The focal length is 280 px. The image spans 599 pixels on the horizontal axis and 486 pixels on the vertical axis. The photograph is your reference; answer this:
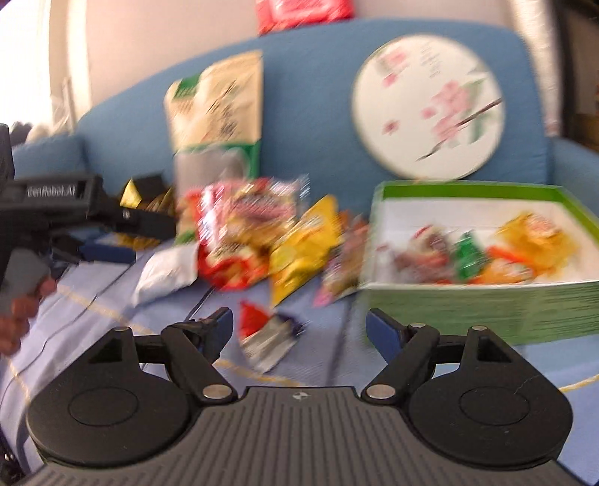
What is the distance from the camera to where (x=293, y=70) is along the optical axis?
363 millimetres

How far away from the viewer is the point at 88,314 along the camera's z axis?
0.878ft

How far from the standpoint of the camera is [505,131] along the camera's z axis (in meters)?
0.284

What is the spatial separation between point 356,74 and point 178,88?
0.295m

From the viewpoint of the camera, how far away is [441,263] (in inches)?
9.95

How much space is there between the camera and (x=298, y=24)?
0.350 meters

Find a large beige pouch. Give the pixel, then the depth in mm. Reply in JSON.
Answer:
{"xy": [221, 101], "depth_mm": 357}

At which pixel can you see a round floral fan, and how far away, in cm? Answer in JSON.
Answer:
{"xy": [427, 108], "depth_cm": 29.9}

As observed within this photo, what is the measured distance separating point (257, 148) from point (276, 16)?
0.247 m

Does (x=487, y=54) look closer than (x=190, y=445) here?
No

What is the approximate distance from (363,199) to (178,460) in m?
0.379

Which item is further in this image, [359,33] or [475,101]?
[359,33]

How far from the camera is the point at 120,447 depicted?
32 mm

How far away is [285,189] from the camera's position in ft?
1.149

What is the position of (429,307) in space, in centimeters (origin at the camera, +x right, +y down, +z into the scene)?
(8.8, 4.4, 17.9)

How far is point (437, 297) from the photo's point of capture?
17.3cm

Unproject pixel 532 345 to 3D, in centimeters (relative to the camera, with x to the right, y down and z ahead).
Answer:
(19.4, 8.5, 16.6)

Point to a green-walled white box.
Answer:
(562, 310)

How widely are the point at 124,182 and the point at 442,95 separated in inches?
24.46

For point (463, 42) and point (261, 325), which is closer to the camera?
point (261, 325)
